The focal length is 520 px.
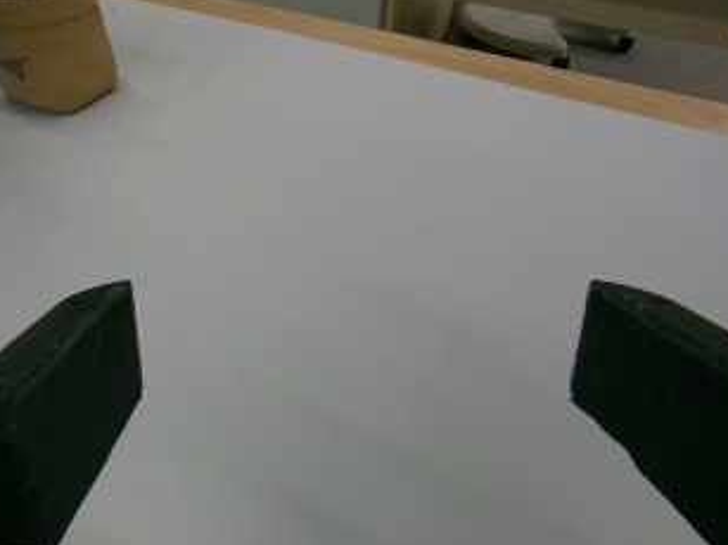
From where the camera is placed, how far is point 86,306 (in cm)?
7.6

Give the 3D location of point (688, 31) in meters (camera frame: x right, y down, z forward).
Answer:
(0.707, -0.529, 1.204)

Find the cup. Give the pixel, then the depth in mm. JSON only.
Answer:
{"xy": [41, 48], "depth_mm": 295}

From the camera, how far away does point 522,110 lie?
0.359 metres

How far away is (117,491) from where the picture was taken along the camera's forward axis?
16.4 cm

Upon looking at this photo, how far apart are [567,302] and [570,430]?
6.4 cm

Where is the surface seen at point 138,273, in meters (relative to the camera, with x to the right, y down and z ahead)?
(-0.106, 0.001, 0.233)

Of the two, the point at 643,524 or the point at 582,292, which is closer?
the point at 643,524

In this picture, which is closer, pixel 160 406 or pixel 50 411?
pixel 50 411

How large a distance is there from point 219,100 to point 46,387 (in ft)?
1.065

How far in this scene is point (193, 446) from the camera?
6.96 inches

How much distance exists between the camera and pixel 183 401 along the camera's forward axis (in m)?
0.189

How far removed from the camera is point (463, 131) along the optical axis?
1.103 feet

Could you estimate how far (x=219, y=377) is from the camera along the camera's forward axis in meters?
0.198

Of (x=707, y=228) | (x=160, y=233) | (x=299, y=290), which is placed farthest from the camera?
(x=707, y=228)

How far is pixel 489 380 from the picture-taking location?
8.11 inches

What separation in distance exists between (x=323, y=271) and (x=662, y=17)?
4.274 ft

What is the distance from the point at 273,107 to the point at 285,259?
0.487ft
